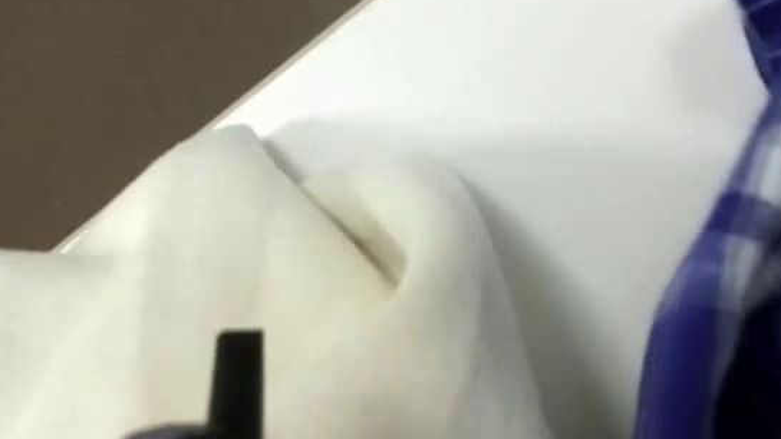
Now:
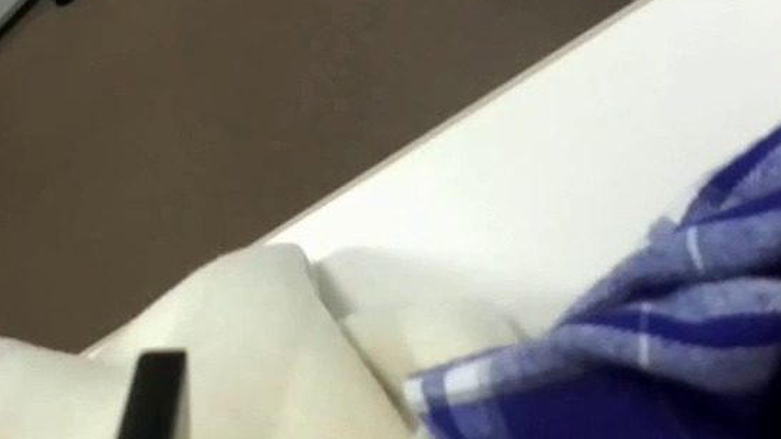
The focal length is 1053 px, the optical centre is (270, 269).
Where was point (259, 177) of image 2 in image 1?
[155, 76]
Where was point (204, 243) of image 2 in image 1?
[109, 148]
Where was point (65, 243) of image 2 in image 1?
out of view
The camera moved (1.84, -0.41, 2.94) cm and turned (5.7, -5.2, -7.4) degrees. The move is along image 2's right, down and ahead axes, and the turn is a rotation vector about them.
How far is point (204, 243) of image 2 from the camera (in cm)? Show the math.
In image 1: (109, 148)
Lens distortion: small
Corrected for the turn = (109, 148) rotated by (-5.7, 5.2, 7.4) degrees = (216, 240)
Shift in x = 216 - 204 = 12 px
Pixels from centre = 216 - 270 = -54 px
Depth = (focal length × move right - pixels from centre × move ahead) / shift = (1053 × 1.84 - (-54) × 2.94) / 12 = (1937.52 - (-158.76)) / 12 = 2096.28 / 12 = 174.7 cm
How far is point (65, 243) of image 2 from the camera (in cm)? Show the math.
In image 1: out of view, so can't triangulate
Estimated depth ≈ 206.0 cm
